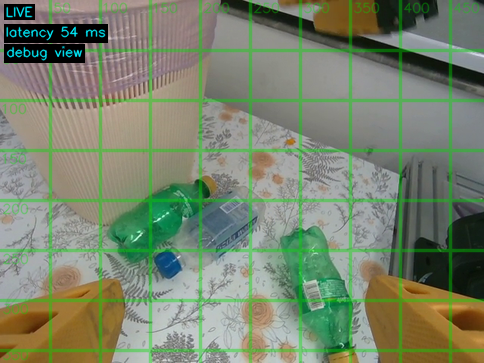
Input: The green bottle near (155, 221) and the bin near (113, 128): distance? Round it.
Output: 5 in
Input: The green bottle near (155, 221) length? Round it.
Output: 6 in
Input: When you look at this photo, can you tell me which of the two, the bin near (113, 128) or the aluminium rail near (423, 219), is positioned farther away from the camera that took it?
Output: the aluminium rail
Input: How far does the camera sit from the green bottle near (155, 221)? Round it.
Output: 15 in
